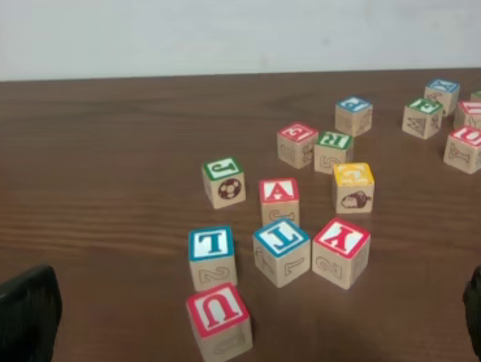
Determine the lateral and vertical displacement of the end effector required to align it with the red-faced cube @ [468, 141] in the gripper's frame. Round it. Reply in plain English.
It's 19 cm to the right and 10 cm down.
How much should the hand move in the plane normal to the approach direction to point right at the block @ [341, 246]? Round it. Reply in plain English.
The alignment correction needed for the block @ [341, 246] in the gripper frame is 5 cm to the right and 11 cm down.
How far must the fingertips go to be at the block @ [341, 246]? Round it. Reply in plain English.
20 cm away.
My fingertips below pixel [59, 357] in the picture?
No.
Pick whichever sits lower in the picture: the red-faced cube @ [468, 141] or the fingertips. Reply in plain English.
In the picture, the fingertips appear lower than the red-faced cube @ [468, 141].
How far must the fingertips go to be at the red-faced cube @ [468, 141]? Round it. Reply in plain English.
34 cm away.
